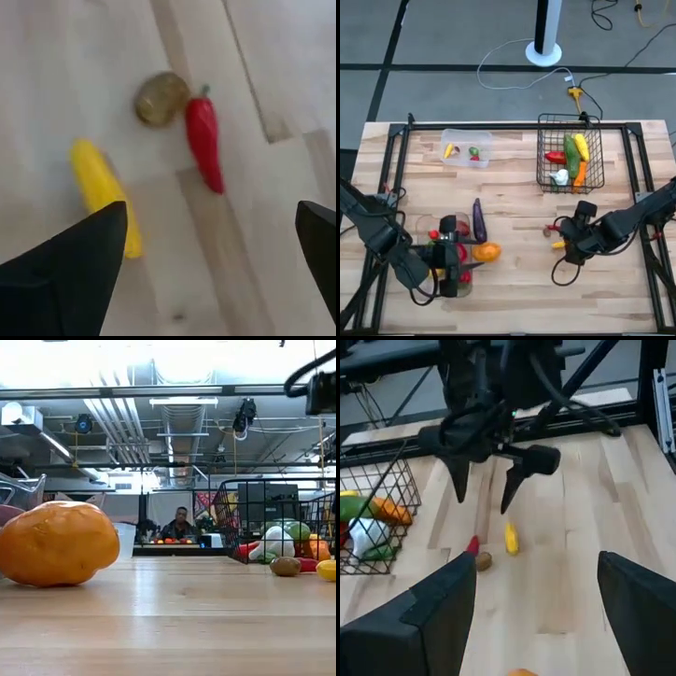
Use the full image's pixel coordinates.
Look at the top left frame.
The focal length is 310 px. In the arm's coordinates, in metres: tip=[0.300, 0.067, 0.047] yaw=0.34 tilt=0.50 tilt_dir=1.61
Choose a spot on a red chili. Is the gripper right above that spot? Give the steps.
Red chili: at (204, 140)
Going straight down, the gripper lands at: (191, 211)
Gap right in the image ≈ 0.005 m
Gap up in the image ≈ 0.038 m
Image right, in the arm's axes = (cos(yaw), sin(yaw)) = (cos(0.34), sin(0.34)) = (0.943, 0.333)
Image up, in the arm's axes = (-sin(yaw), cos(yaw)) = (-0.333, 0.943)
Move = gap right × image right + gap up × image up = 0.005 × (0.943, 0.333) + 0.038 × (-0.333, 0.943) = (-0.008, 0.037) m
New position = tip + move = (0.300, 0.067) + (-0.008, 0.037) = (0.292, 0.104) m
Length of the move = √((-0.008)² + 0.037²) = 0.038 m
Lined up (within 0.02 m)? 0.038 ≥ 0.02, so no
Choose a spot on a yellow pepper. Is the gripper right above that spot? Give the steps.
Yellow pepper: at (104, 195)
Going straight down, the gripper lands at: (191, 211)
Gap right in the image ≈ -0.046 m
Gap up in the image ≈ 0.009 m
Image right, in the arm's axes = (cos(yaw), sin(yaw)) = (cos(0.34), sin(0.34)) = (0.943, 0.333)
Image up, in the arm's axes = (-sin(yaw), cos(yaw)) = (-0.333, 0.943)
Move = gap right × image right + gap up × image up = -0.046 × (0.943, 0.333) + 0.009 × (-0.333, 0.943) = (-0.046, -0.007) m
New position = tip + move = (0.300, 0.067) + (-0.046, -0.007) = (0.254, 0.060) m
Length of the move = √((-0.046)² + (-0.007)²) = 0.047 m
Lined up (within 0.02 m)? 0.047 ≥ 0.02, so no
